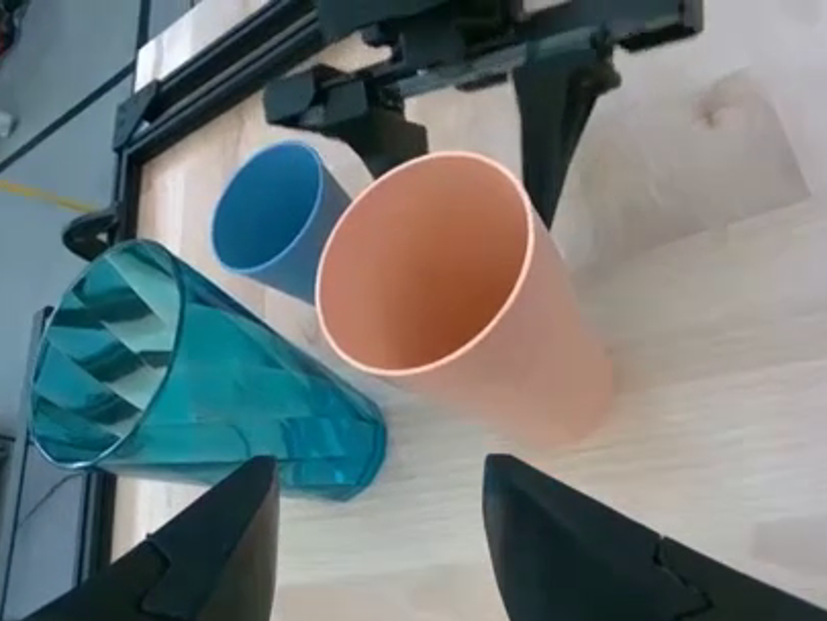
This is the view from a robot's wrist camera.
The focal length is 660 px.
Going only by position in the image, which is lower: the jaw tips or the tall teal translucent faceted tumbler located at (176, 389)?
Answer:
The jaw tips.
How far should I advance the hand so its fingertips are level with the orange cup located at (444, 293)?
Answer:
15.1 cm.
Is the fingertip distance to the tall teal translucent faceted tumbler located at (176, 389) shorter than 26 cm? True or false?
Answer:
True.
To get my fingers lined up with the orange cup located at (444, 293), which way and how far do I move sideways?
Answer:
3.5 cm right.
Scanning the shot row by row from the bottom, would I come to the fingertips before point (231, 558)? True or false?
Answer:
False.
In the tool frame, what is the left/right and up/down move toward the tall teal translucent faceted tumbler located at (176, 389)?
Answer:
6.0 cm left, 2.6 cm down.
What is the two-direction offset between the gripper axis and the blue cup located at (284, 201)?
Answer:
3.5 cm left, 1.8 cm up.
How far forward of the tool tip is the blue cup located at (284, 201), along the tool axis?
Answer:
30.9 cm.
